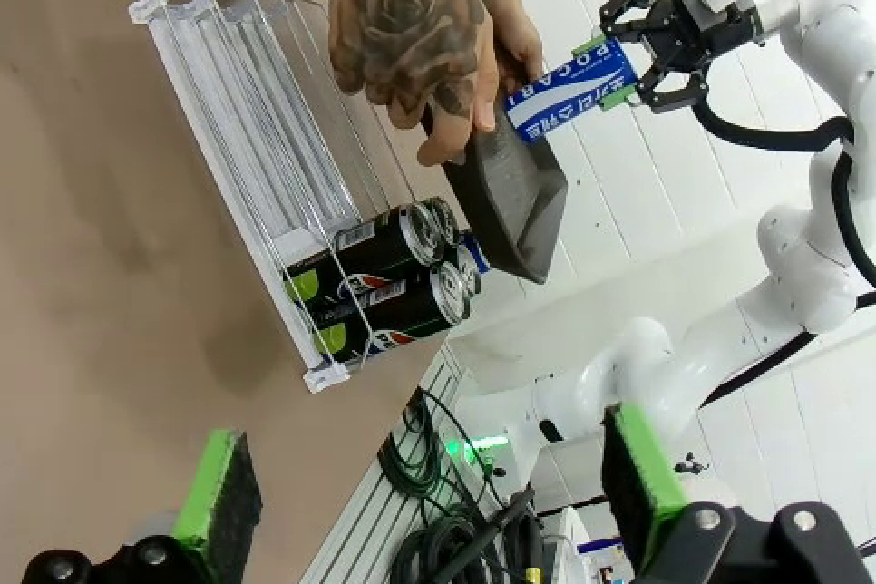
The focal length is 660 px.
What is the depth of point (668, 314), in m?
2.180
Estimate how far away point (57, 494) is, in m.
0.300
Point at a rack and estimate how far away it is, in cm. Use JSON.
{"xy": [251, 75], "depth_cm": 64.5}
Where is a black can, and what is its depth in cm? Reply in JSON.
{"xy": [383, 251], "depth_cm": 52.6}
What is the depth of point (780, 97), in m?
1.882
